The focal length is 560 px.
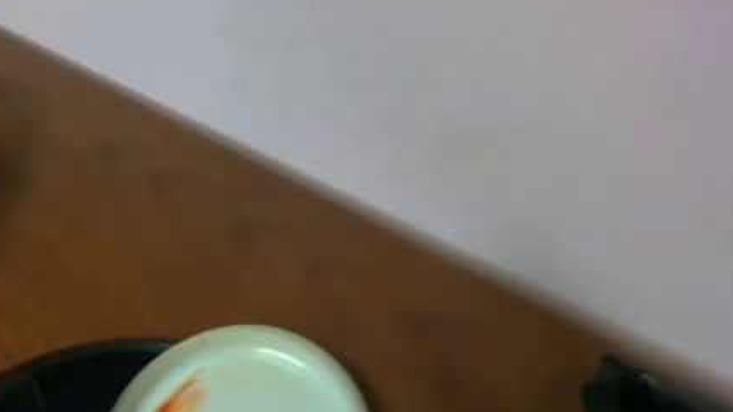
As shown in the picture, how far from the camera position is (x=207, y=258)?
53.1 centimetres

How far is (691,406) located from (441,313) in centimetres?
46.1

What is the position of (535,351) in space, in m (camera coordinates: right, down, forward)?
(0.150, 0.131, 0.520)

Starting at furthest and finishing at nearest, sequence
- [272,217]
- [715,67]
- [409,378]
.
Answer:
[272,217] > [409,378] > [715,67]

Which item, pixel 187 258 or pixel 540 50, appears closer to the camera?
pixel 540 50

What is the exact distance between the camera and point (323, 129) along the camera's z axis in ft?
1.895

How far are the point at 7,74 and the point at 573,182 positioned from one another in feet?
2.293

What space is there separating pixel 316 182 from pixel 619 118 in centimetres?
31.2

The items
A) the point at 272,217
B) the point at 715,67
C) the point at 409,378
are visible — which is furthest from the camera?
the point at 272,217

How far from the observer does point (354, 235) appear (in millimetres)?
585

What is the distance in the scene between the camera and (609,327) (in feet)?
1.808

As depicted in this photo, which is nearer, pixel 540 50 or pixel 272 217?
pixel 540 50

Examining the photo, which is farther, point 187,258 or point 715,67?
point 187,258

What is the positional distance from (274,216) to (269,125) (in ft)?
0.342

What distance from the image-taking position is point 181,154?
2.066 feet

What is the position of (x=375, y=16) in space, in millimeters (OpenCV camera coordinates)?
(6, -162, 476)

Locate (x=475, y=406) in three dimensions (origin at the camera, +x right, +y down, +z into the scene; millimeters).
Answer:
(89, 165, 471)

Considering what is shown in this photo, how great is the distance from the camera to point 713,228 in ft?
1.475

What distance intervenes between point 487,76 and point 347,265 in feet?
0.729

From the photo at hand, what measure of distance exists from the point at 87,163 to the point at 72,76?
187mm

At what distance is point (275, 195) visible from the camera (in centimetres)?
60.8

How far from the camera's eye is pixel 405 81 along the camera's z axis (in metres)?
0.499

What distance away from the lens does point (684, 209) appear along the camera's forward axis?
45.1 centimetres
